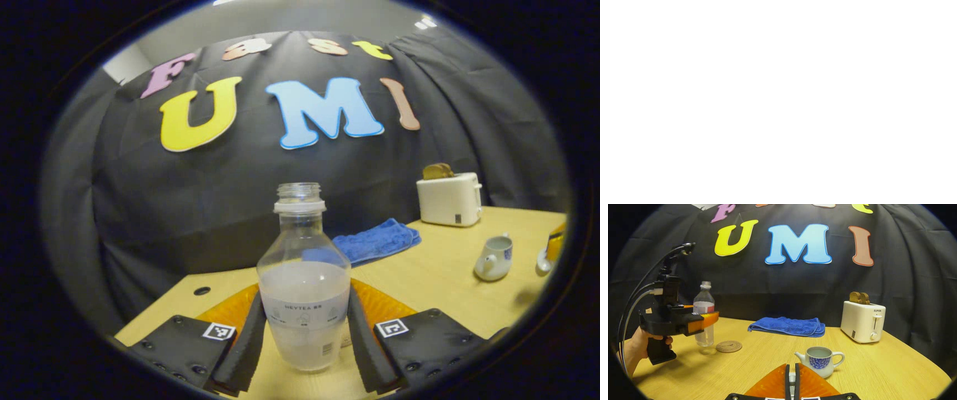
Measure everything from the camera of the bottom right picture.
In the real scene, point x=764, y=222 and point x=766, y=224 are separated by 36 mm, point to point.
Relative to the camera, the coaster at x=729, y=346 sits at a depth of 357 mm.
Seen from the camera, point x=872, y=348 lies at a depth of 315 mm.
By my estimate, point x=868, y=239 is 524 mm from the camera.
Along the optical axis, point x=734, y=263 is offset behind point x=758, y=350 by 312 mm.
